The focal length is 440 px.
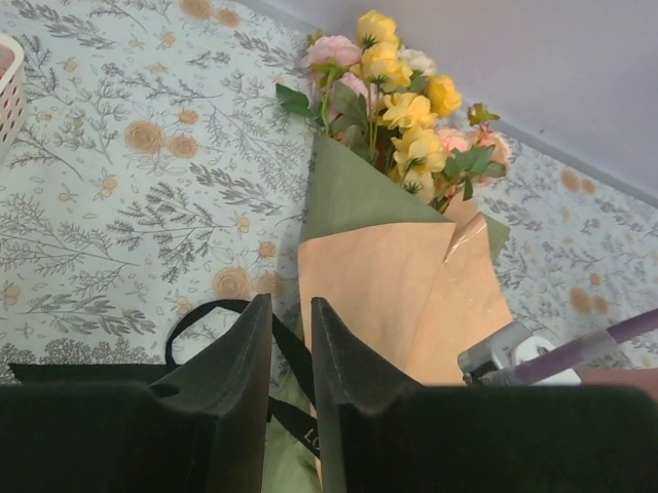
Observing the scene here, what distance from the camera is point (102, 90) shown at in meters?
0.448

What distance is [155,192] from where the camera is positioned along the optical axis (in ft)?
1.432

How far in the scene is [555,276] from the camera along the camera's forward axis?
638 millimetres

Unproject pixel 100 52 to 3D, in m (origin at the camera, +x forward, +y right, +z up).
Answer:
(0.461, -0.248, 0.210)

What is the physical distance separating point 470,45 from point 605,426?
26.28 inches

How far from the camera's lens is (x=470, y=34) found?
0.598 meters

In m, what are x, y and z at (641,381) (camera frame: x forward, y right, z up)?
(0.505, 0.343, -0.149)

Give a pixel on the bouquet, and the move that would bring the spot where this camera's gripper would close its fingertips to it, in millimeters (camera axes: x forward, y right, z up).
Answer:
[387, 278], offset (244, 62, -8)

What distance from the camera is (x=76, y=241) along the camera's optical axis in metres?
0.389

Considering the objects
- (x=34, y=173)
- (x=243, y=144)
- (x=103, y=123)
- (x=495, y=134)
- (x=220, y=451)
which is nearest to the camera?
(x=220, y=451)

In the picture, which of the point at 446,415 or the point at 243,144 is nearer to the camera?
the point at 446,415

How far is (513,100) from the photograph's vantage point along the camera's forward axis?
0.684 m

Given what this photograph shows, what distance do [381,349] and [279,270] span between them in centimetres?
14.8

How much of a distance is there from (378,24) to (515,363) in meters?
0.442

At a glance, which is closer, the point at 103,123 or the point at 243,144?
the point at 103,123

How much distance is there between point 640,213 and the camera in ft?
2.551

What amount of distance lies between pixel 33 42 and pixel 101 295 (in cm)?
27.8

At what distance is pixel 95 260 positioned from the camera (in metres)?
0.391
